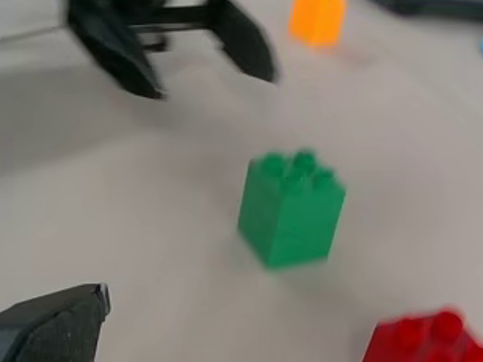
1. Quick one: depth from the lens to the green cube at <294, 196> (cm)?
25.6 centimetres
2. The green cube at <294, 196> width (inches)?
1.7 inches
